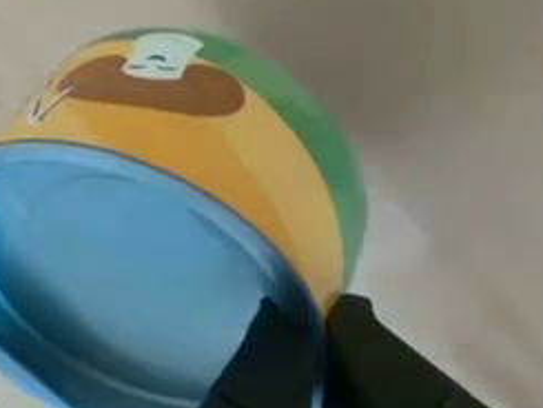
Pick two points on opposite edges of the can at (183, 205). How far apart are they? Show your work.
Physical size ~ 6.8 cm
Edges: (5, 371), (306, 93)
Size in the image = sqrt((306 - 5)**2 + (371 - 93)**2) = 410 px
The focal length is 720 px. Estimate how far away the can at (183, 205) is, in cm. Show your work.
Depth = focal length * physical size / size in the image = 720 * 6.8 / 410 = 11.9 cm
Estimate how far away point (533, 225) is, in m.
0.151
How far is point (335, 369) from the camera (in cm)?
8.7
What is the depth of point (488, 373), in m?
0.175
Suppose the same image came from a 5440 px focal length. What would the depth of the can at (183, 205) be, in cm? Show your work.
Depth = focal length * physical size / size in the image = 5440 * 6.8 / 410 = 90.2 cm
